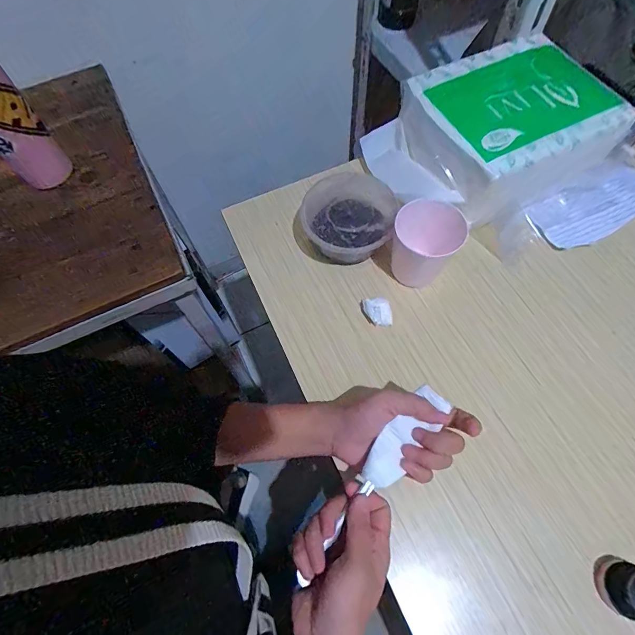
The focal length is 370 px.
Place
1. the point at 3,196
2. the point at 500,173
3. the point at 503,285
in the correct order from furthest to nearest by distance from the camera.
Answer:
the point at 3,196 > the point at 503,285 > the point at 500,173

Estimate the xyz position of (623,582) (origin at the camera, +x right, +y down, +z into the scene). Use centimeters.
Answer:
(25.3, 22.1, 30.5)

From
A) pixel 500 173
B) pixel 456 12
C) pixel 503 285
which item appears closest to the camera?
pixel 500 173

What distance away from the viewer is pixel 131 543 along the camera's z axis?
0.621 feet

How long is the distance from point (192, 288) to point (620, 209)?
56.8 centimetres

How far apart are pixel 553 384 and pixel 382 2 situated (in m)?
0.768

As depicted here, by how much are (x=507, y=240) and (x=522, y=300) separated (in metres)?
0.078

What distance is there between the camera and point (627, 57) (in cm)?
59.3

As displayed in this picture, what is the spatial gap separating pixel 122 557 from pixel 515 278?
1.546 feet

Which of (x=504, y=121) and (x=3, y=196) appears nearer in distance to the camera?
(x=504, y=121)

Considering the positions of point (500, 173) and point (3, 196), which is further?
point (3, 196)

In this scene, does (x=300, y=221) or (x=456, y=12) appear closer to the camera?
(x=300, y=221)

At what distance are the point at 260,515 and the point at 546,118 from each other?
586 mm

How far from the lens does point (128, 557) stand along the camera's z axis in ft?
0.603

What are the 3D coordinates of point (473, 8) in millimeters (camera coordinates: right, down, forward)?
(313, -622, 772)

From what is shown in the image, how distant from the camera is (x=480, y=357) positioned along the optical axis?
1.420ft

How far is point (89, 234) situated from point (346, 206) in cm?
36.6

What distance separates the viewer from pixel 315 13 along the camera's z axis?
779 millimetres

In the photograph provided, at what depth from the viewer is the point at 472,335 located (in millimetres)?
439

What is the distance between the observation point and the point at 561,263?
1.544 feet

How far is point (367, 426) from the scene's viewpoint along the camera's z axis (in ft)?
1.081

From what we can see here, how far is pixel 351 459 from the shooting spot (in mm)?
341

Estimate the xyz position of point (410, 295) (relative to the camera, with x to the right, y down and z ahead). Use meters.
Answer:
(0.113, -0.026, 0.450)
